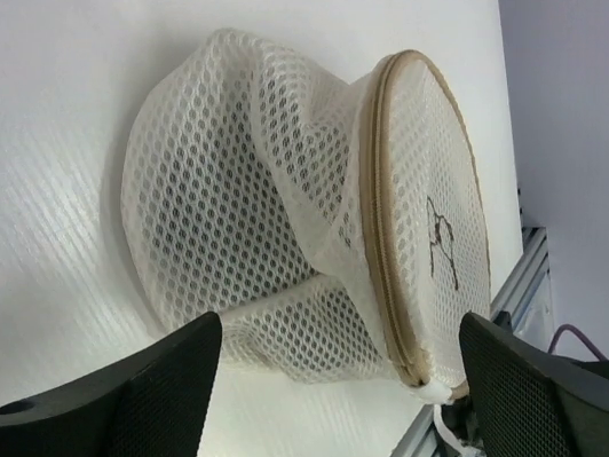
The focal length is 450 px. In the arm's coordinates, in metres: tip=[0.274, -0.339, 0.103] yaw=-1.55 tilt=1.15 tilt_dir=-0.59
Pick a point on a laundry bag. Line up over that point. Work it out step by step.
Laundry bag: pixel (300, 204)
Going straight down, the gripper lands at: (262, 316)
Offset right in the picture: about 0.003 m
Offset up in the picture: about 0.041 m
Picture right, in the arm's axes = (cos(yaw), sin(yaw)) = (cos(-1.55), sin(-1.55)) = (0.021, -1.000)
Picture up, in the arm's axes = (-sin(yaw), cos(yaw)) = (1.000, 0.021)
Move = offset right * picture right + offset up * picture up = 0.003 * (0.021, -1.000) + 0.041 * (1.000, 0.021) = (0.041, -0.002) m
Goal = tip + move = (0.274, -0.339) + (0.041, -0.002) = (0.315, -0.341) m
Length of the move = sqrt(0.041^2 + (-0.002)^2) = 0.041 m
Lined up before the move (within 0.02 m)? 0.041 >= 0.02, so no
